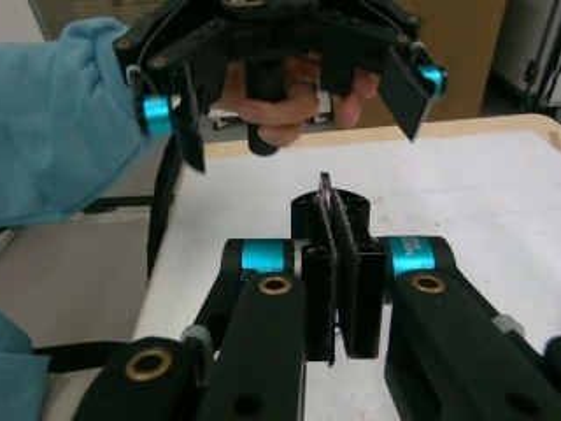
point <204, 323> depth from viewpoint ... 0.074 metres
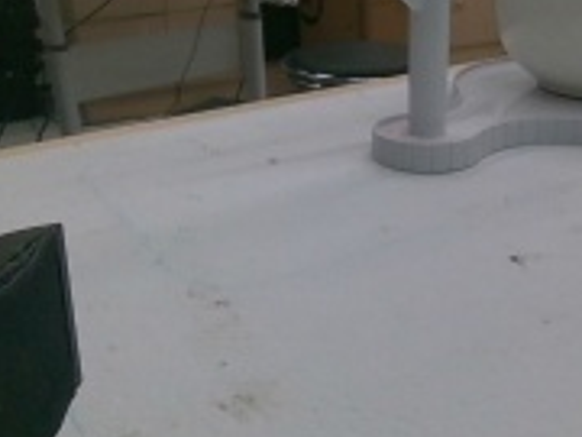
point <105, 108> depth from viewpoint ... 2.011 metres
